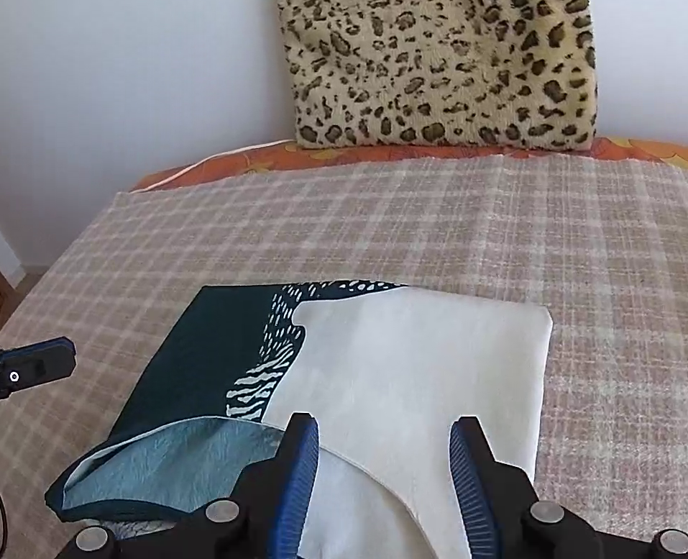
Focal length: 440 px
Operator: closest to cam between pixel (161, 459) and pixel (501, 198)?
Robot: pixel (161, 459)
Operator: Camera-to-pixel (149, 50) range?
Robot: 64.0 centimeters
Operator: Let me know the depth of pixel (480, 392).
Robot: 21.3 centimeters
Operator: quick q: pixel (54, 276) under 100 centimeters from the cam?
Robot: yes
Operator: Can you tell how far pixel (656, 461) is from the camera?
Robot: 17.0 centimeters
